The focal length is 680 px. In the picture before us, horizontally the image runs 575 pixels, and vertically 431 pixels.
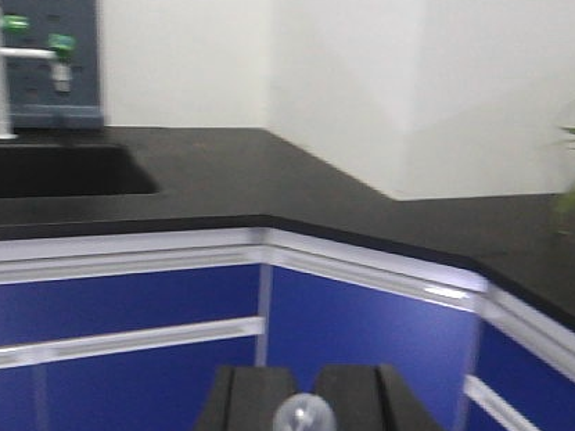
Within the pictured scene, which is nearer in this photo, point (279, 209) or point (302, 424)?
point (302, 424)

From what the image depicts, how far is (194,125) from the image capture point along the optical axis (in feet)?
6.040

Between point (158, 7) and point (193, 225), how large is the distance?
0.809 meters

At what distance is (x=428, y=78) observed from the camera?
126.5 centimetres

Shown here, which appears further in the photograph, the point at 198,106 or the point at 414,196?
the point at 198,106

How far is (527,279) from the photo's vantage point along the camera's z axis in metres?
0.969

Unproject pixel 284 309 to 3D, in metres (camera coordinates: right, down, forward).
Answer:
(-0.005, 0.171, 1.228)

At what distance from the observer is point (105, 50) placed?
170.1 centimetres

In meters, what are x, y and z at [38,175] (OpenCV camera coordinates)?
(-0.542, -0.087, 1.506)

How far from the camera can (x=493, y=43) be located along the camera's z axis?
51.23 inches

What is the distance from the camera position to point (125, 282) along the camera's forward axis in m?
1.131

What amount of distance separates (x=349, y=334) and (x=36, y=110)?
3.085ft

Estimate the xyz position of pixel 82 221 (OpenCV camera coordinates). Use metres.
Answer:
(-0.317, 0.009, 1.067)

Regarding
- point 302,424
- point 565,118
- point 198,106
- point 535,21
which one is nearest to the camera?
point 302,424

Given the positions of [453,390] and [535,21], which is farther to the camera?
[535,21]

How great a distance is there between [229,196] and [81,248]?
0.963ft

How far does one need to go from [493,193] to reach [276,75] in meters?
0.693

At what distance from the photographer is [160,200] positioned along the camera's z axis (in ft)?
3.931

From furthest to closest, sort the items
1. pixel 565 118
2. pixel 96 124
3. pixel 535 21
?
pixel 96 124, pixel 565 118, pixel 535 21

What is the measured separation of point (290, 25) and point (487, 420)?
107.9cm

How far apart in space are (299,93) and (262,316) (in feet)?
2.174

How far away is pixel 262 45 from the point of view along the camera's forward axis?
1.847 meters

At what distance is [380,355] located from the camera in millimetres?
1139
